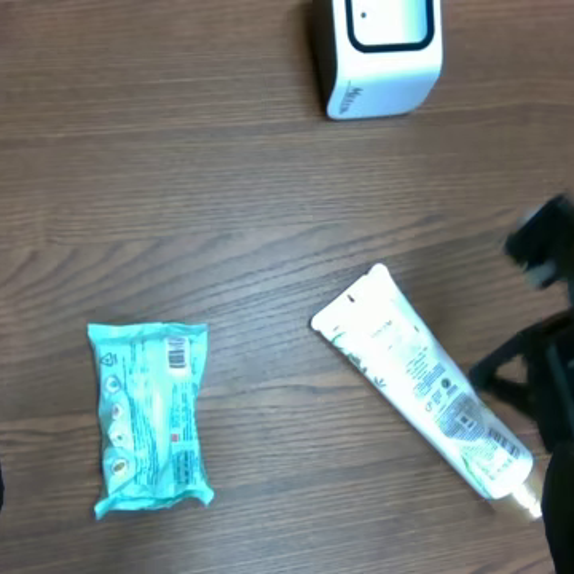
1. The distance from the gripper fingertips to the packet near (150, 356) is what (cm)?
roughly 28 centimetres
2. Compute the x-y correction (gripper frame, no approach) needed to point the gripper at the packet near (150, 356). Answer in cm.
left: 8 centimetres, down: 13 centimetres
